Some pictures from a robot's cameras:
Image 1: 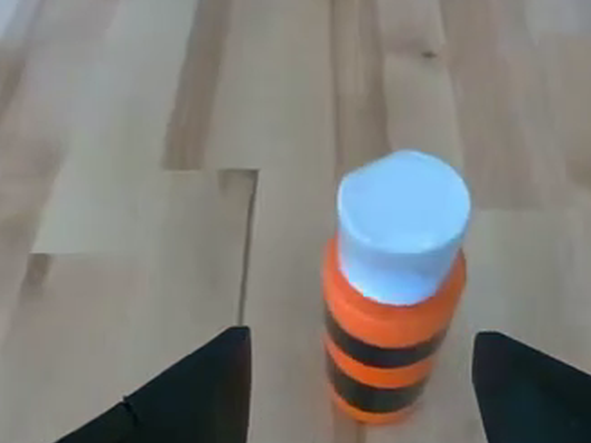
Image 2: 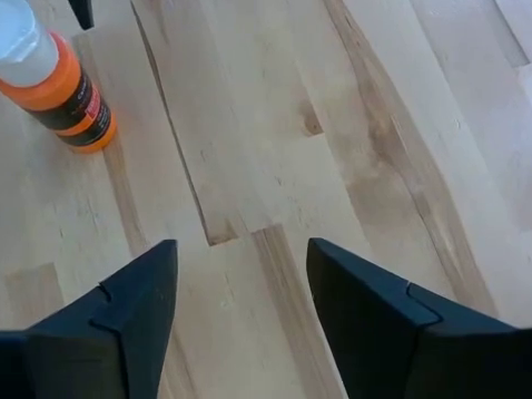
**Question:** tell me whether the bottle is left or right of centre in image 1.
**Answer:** right

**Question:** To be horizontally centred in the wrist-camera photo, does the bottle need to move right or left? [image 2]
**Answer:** right

